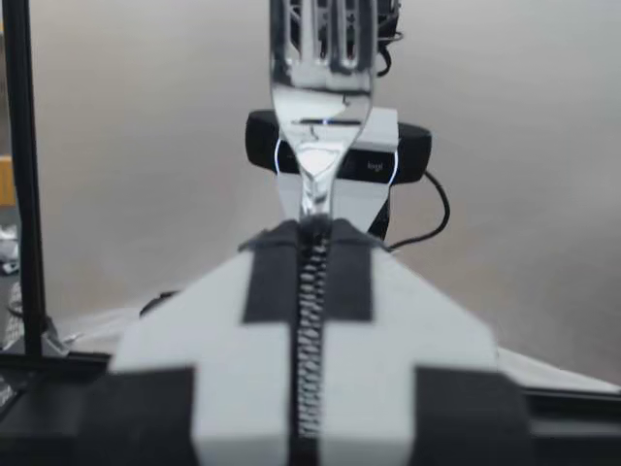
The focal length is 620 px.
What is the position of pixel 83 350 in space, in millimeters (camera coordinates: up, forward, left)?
(-130, 736, 266)

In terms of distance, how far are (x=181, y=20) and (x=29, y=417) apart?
44.7 centimetres

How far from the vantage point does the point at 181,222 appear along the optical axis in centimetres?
75.9

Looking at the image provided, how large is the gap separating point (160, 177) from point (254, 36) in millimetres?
195

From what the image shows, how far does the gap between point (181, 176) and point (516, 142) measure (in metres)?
0.41

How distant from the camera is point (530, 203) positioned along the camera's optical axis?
2.558 ft

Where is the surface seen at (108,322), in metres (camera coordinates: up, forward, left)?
(-0.102, 0.780, 0.251)

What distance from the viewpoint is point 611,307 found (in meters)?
0.78

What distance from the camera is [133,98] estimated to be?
688 mm

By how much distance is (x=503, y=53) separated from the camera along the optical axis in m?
0.72

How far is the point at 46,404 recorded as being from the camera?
0.66 m

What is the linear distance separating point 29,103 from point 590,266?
0.68m

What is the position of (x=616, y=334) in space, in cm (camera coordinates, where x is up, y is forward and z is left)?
(-11.7, 78.3, -39.2)

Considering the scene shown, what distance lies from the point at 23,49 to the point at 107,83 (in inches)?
3.54

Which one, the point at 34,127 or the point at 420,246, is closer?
the point at 34,127

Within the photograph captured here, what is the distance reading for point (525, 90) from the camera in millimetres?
731

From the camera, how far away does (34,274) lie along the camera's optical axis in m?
0.69

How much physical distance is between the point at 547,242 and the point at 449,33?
289 mm

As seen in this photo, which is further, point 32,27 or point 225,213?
point 225,213

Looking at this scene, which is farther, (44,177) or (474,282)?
(474,282)

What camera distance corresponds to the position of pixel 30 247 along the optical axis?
68.3cm
